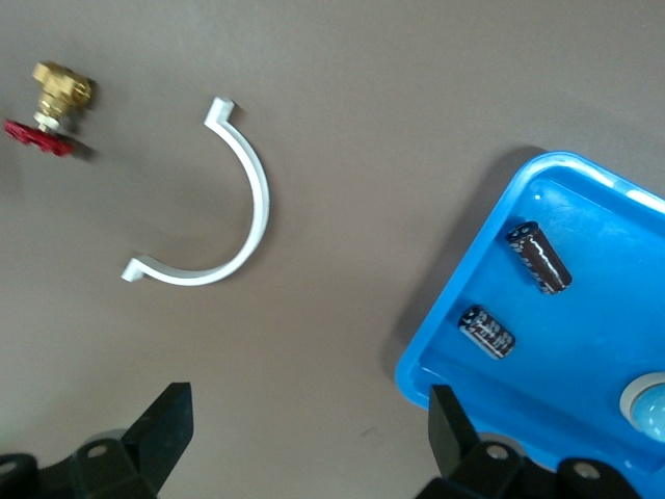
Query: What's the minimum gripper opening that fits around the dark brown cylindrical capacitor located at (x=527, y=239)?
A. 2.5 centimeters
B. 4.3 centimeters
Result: A.
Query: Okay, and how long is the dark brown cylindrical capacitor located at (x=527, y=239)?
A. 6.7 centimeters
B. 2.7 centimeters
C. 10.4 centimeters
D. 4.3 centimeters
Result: A.
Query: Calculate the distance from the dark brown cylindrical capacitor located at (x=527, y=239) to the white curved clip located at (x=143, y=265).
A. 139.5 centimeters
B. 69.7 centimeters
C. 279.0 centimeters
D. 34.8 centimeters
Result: D.
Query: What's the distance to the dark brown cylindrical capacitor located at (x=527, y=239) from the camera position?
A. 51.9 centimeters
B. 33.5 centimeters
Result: B.
